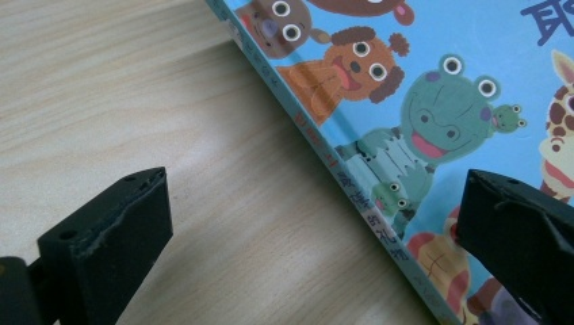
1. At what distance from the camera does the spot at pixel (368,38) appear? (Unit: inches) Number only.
4.1
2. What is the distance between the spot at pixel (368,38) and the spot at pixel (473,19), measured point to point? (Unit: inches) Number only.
1.6
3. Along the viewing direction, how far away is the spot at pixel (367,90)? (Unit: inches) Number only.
4.0
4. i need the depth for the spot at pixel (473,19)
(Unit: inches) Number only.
4.3
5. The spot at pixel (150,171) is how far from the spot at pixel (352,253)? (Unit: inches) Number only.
3.3
